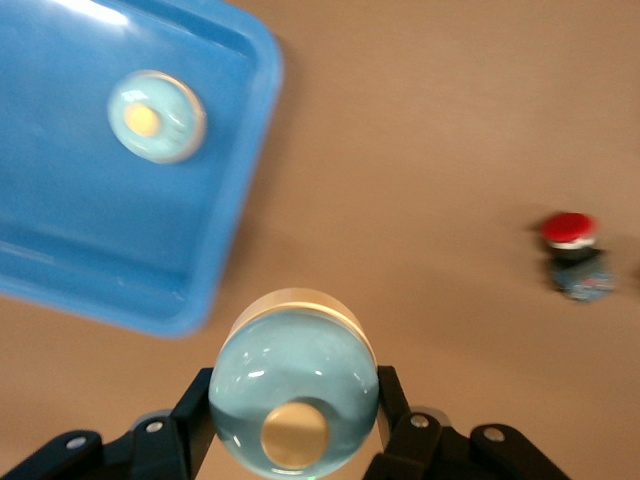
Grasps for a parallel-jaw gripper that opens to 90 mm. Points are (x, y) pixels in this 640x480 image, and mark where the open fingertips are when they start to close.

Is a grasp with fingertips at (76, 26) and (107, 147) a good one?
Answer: No

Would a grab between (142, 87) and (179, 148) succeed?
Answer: No

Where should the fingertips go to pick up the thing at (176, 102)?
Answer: [[148, 57], [175, 174]]

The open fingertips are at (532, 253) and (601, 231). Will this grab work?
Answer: Yes

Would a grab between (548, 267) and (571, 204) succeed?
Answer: No

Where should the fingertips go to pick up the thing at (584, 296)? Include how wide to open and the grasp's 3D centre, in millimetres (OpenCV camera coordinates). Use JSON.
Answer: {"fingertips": [[535, 268], [600, 240]], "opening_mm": 62, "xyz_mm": [225, 12, 353]}

